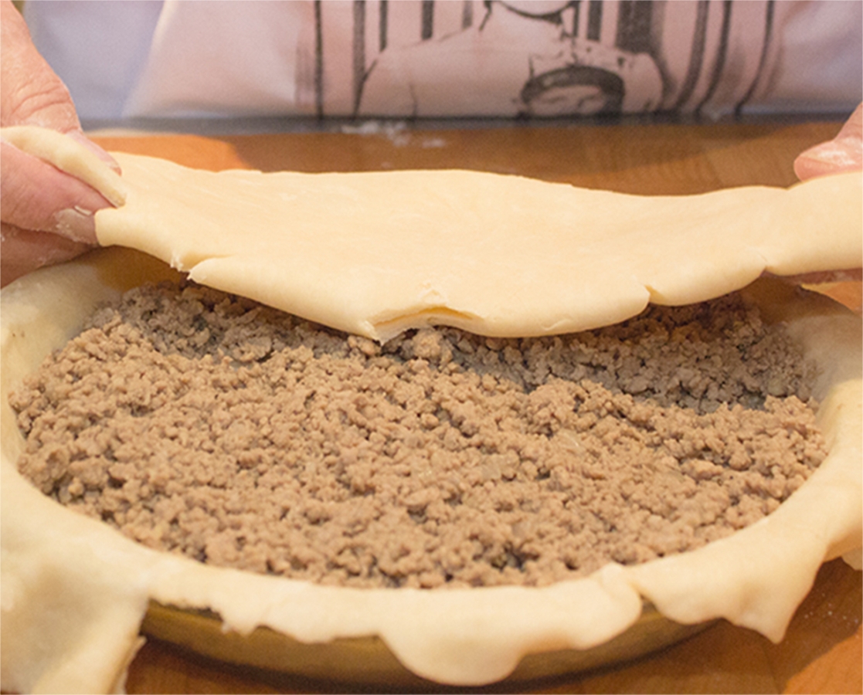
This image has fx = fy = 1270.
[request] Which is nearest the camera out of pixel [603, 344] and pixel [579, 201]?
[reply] pixel [603, 344]
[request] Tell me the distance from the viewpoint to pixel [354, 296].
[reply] 340 millimetres
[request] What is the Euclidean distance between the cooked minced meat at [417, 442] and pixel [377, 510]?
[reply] 25 millimetres
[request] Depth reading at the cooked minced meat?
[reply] 325 millimetres
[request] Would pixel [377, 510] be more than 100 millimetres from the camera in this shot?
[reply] yes
